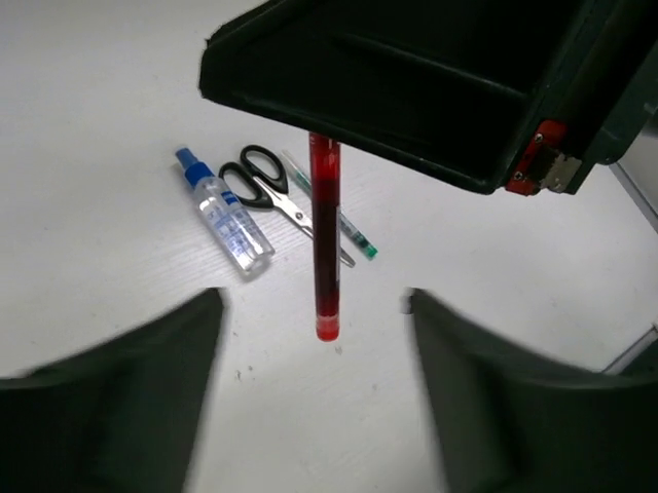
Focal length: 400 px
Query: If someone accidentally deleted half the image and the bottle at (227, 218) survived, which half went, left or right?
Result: right
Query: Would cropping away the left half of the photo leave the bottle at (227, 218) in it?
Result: no
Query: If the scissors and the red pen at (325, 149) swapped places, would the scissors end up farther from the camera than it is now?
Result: no
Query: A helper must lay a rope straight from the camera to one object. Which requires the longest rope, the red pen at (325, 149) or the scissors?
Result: the scissors
